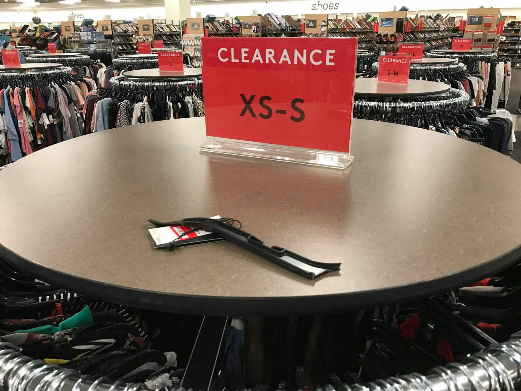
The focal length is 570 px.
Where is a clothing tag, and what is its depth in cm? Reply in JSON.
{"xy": [181, 237], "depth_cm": 69.1}
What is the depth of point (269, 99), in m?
0.95
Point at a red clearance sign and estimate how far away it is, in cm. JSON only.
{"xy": [280, 90], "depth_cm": 94.1}
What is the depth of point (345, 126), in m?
0.91
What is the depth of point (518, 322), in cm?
82.3
